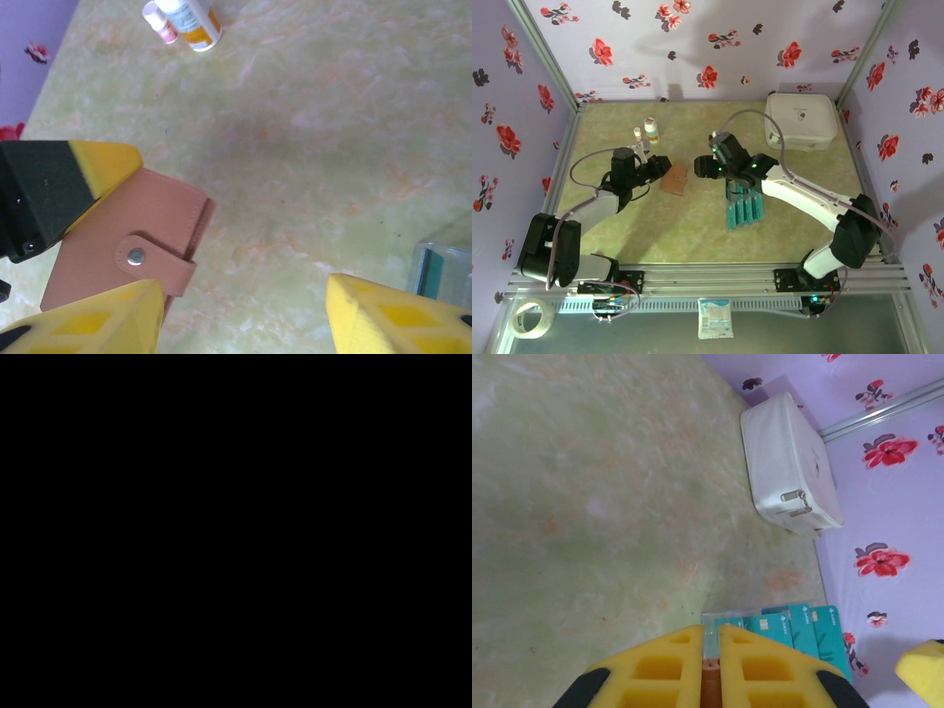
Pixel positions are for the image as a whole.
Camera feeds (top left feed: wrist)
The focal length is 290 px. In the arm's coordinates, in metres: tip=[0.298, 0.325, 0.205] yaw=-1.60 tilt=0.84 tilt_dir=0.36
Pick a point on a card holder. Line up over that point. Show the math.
Card holder: pixel (125, 243)
Spot straight below the gripper: (325, 278)
Error right in the picture: about -0.094 m
Error up in the picture: about 0.024 m
Picture right, in the arm's axes = (cos(yaw), sin(yaw)) = (cos(-1.60), sin(-1.60)) = (-0.029, -1.000)
Picture up, in the arm's axes = (-sin(yaw), cos(yaw)) = (1.000, -0.029)
Move = error right * picture right + error up * picture up = -0.094 * (-0.029, -1.000) + 0.024 * (1.000, -0.029) = (0.027, 0.093) m
Target = tip + move = (0.298, 0.325) + (0.027, 0.093) = (0.325, 0.418) m
Distance to move = sqrt(0.027^2 + 0.093^2) = 0.097 m
Lined up before the move (within 0.02 m)? 0.097 >= 0.02, so no
